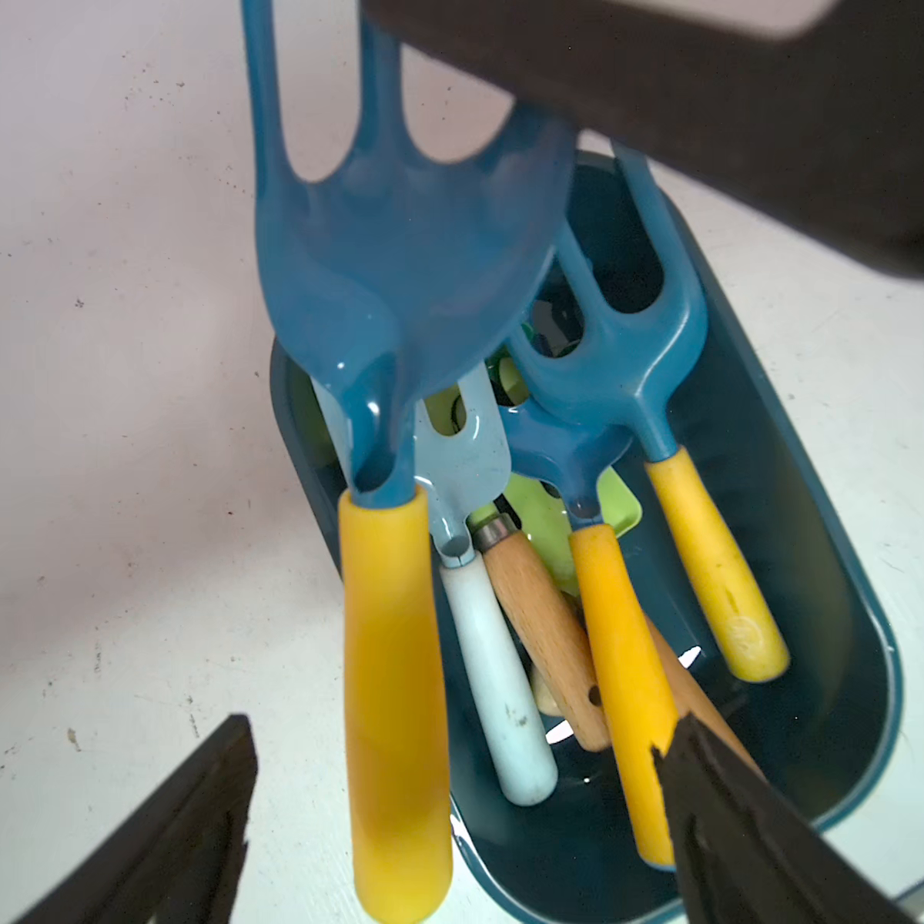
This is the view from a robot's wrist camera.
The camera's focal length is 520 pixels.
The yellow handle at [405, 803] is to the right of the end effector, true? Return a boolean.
false

